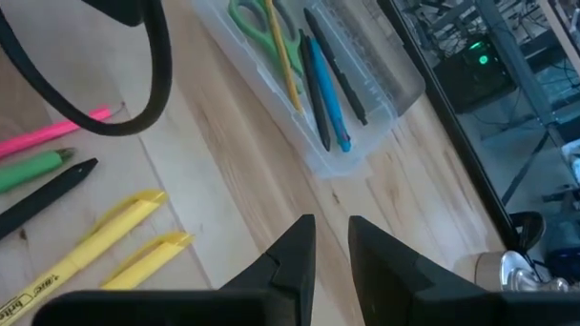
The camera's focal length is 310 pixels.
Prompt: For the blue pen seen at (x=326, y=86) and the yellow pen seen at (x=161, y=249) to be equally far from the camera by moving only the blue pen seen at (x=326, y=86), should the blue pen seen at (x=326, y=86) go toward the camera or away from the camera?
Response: toward the camera

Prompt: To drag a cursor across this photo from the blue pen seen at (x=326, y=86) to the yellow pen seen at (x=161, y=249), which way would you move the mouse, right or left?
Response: left

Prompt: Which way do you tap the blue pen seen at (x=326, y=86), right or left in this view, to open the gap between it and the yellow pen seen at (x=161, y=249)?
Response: right

